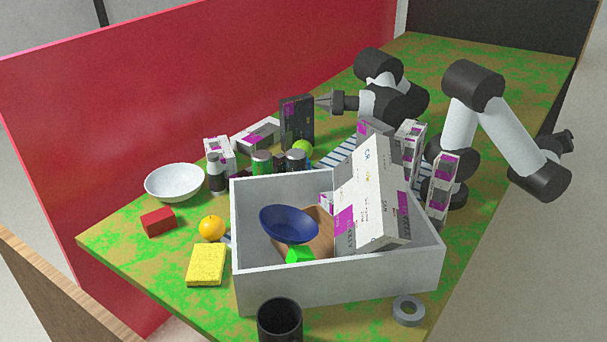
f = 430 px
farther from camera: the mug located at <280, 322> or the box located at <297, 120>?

the box

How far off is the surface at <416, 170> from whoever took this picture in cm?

roughly 113.8 centimeters

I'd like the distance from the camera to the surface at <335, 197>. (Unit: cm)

roughly 93.2 centimeters

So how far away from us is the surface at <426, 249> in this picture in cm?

roughly 81.0 centimeters

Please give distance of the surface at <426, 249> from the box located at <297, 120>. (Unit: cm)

roughly 59.8 centimeters

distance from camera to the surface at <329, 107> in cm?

roughly 116.1 centimeters

